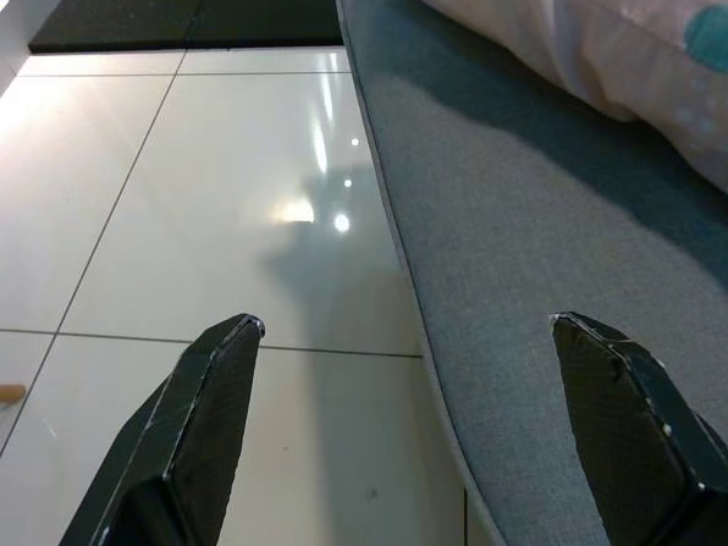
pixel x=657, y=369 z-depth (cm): 8.0
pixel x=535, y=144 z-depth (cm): 30.5
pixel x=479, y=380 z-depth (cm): 24.4
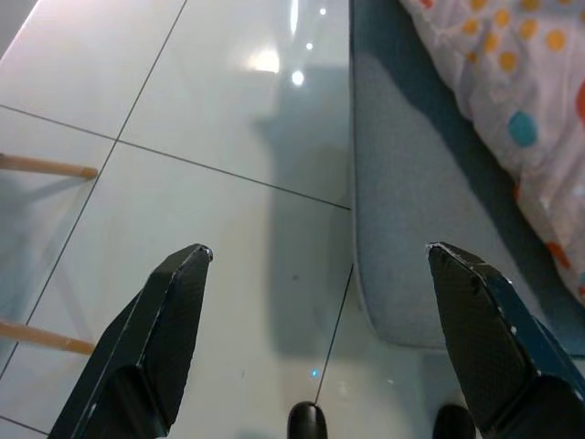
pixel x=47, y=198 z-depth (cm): 80.9
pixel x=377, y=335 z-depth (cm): 34.9
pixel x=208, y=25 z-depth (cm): 90.9
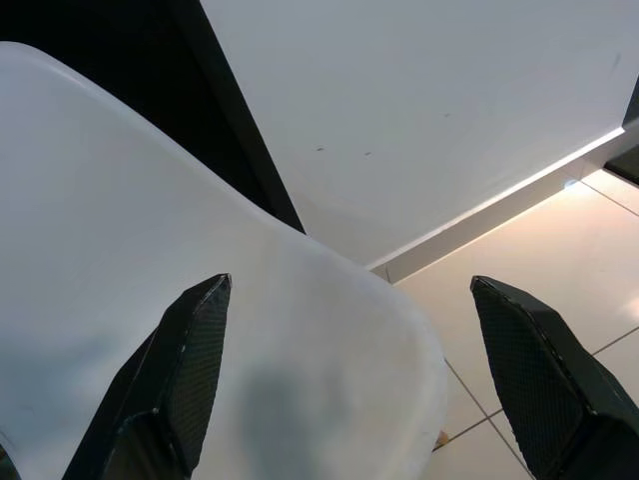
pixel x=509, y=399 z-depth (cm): 9.0
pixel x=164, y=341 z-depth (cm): 7.9
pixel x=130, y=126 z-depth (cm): 47.2
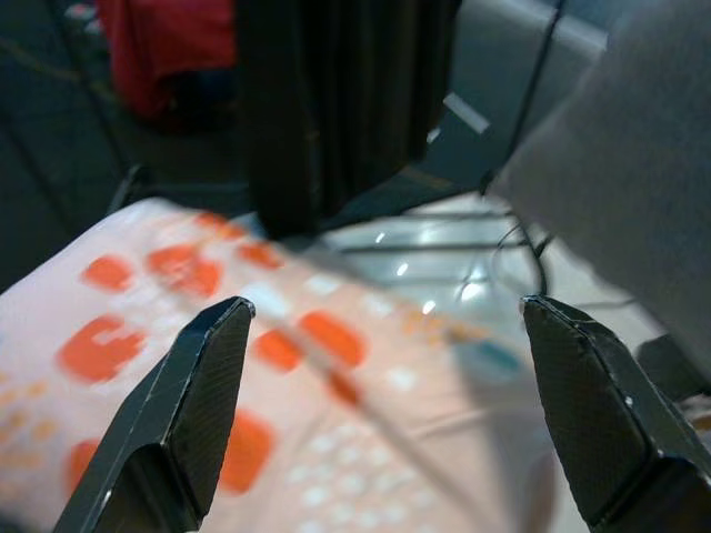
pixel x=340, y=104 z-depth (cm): 49.1
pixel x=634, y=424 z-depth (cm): 7.0
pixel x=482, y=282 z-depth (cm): 102.5
